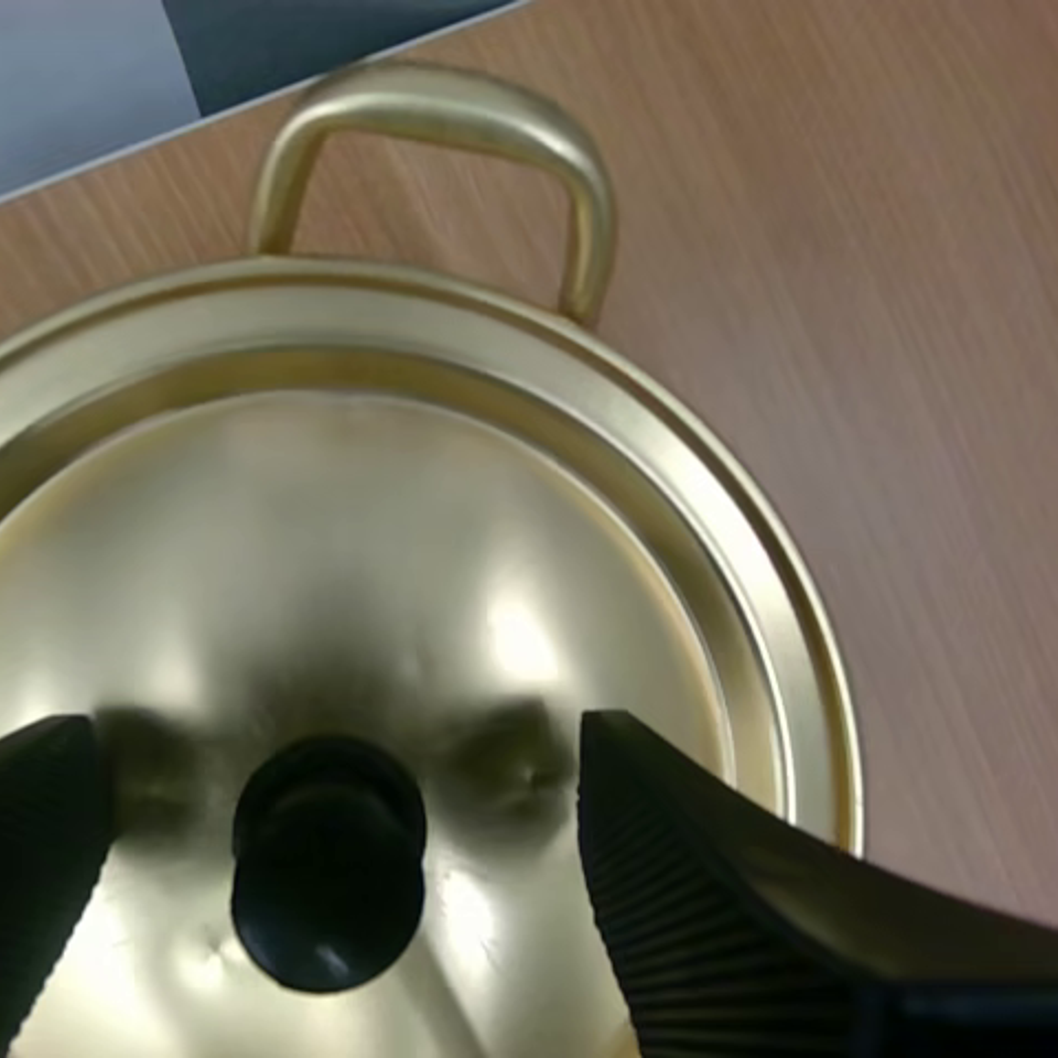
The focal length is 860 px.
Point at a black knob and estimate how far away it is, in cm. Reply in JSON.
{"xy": [331, 821], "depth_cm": 10.5}
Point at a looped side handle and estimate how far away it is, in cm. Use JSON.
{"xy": [408, 100], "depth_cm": 11.2}
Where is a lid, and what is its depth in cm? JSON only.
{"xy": [256, 505], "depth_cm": 13.8}
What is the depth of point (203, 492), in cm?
13.8
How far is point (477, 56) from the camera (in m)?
0.205
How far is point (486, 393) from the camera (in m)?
0.138
